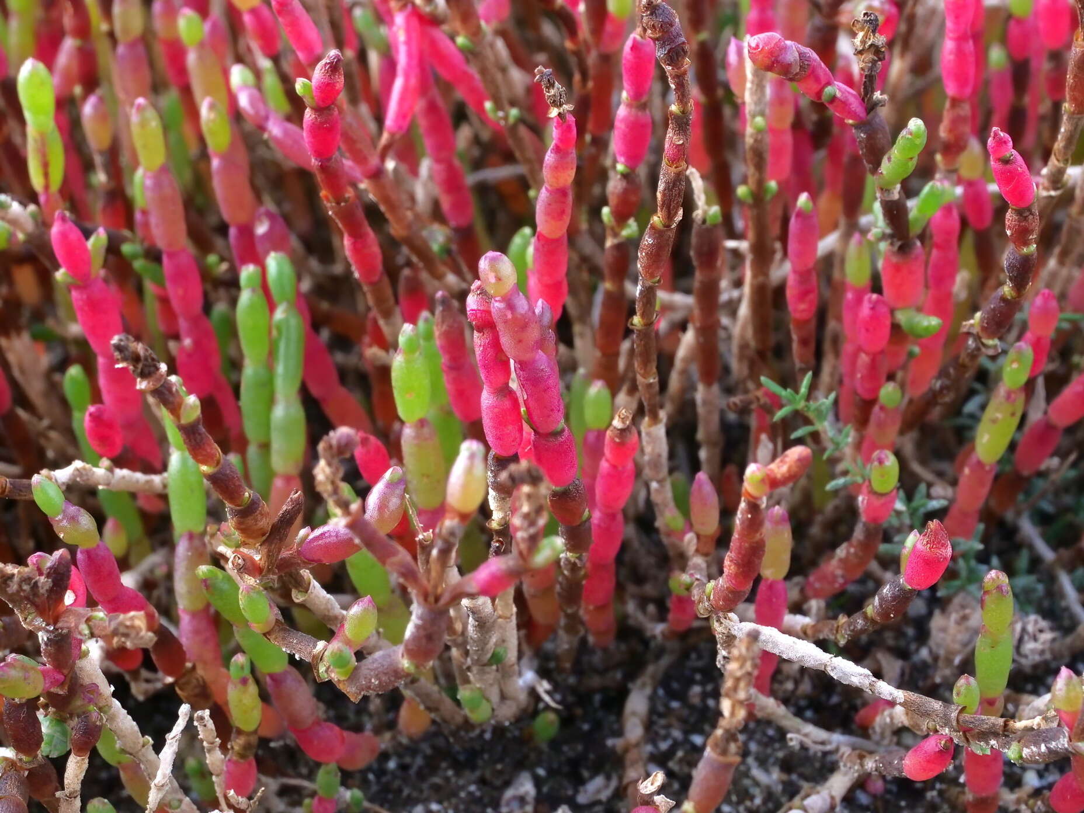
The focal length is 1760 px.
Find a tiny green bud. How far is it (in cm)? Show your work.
Location: (36, 96)
Opposite edges: (30, 60), (42, 132)
Size in the image = √((42 - 30)² + (132 - 60)²) = 73 px
Physical size ≈ 1.7 cm
Distance = focal length · physical size / size in the image = 1760 · 1.7 / 73 = 41.0 cm
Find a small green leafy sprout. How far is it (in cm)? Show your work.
Location: (817, 425)
Opposite edges: (763, 376), (861, 481)
Size in the image = √((861 - 763)² + (481 - 376)²) = 144 px
Physical size ≈ 3.3 cm
Distance = focal length · physical size / size in the image = 1760 · 3.3 / 144 = 40.3 cm
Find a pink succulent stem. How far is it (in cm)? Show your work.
Location: (100, 335)
Opposite edges: (59, 211), (156, 467)
Size in the image = √((156 - 59)² + (467 - 211)²) = 274 px
Physical size ≈ 6.3 cm
Distance = focal length · physical size / size in the image = 1760 · 6.3 / 274 = 40.5 cm
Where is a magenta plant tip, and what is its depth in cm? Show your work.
Location: (928, 557)
Opposite edges: (915, 589), (942, 525)
Size in the image = √((942 - 915)² + (589 - 525)²) = 69 px
Physical size ≈ 1.3 cm
Distance = focal length · physical size / size in the image = 1760 · 1.3 / 69 = 33.2 cm
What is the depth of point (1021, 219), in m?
0.366
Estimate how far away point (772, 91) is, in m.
0.414
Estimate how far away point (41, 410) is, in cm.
47.4
